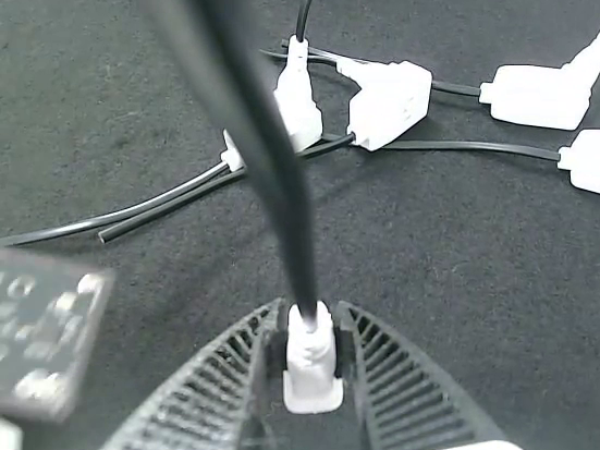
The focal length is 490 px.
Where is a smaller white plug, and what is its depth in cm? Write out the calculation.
Pixel: (309, 368)
Edges: (285, 357), (335, 357)
Apparent size = 335 - 285 = 50 px
True size ~ 1.2 cm
Depth = focal length * true size / apparent size = 490 * 1.2 / 50 = 11.8 cm
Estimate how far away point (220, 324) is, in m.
0.23
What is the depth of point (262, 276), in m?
0.24
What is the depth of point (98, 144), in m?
0.28
